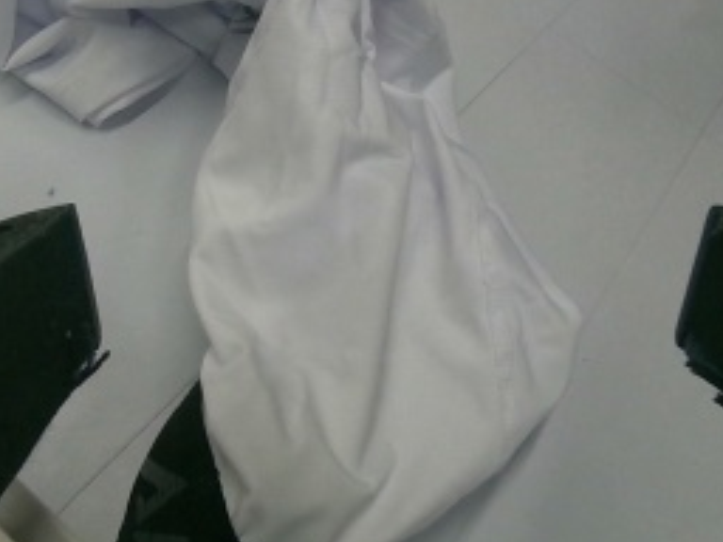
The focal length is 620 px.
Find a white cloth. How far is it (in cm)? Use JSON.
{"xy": [388, 317], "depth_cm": 16.7}
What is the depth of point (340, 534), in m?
0.140
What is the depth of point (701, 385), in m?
0.229
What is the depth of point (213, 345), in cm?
15.1
